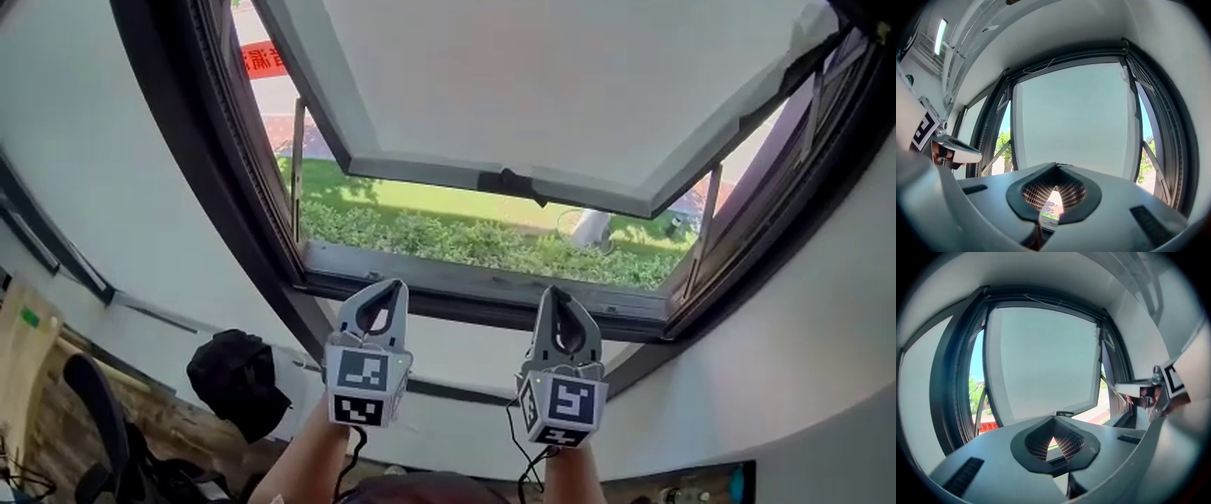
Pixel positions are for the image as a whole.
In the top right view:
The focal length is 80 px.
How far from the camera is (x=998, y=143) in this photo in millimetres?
477

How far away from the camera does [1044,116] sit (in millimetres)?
479

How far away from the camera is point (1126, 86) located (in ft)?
0.980

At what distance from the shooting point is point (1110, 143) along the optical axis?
33.8 centimetres

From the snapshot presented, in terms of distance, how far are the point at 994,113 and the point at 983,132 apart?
5.29 inches

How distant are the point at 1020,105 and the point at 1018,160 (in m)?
0.416

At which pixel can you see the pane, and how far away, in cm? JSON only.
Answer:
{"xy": [1071, 117], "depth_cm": 41.7}

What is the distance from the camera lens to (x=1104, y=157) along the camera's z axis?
1.136 feet

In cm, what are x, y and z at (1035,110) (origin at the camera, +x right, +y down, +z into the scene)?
(-11.8, -10.4, 50.5)

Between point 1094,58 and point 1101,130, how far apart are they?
0.397 metres

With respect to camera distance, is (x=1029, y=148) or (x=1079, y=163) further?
(x=1029, y=148)

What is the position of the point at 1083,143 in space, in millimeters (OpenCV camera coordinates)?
(156, 89, 391)

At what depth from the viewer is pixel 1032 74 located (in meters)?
0.477

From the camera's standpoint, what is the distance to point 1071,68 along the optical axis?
1.381ft

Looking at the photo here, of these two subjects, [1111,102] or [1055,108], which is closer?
[1111,102]

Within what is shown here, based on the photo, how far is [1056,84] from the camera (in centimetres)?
45.3

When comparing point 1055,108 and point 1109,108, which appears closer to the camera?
point 1109,108
